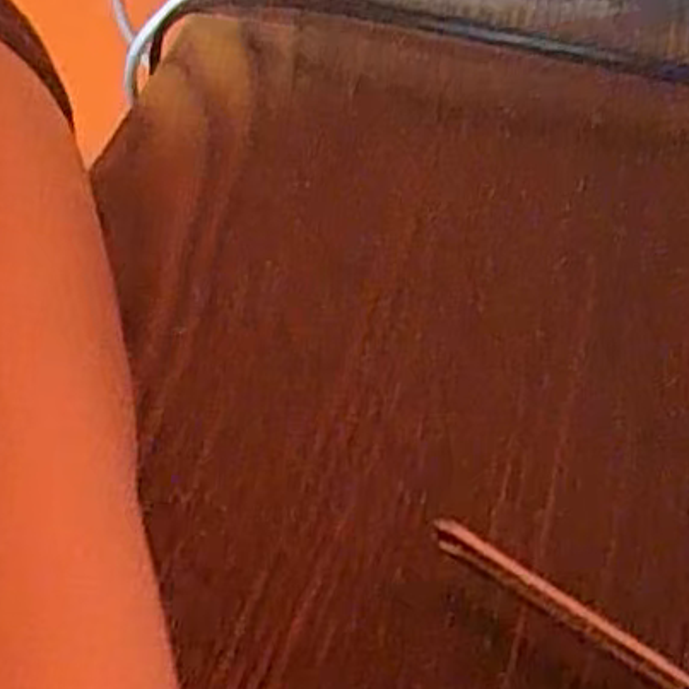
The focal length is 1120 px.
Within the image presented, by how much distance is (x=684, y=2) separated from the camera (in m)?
0.27

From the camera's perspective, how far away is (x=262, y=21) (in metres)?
0.29

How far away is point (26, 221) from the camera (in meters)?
0.24

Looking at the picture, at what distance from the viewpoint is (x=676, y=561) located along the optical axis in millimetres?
196

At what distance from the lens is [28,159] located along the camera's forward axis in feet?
0.76
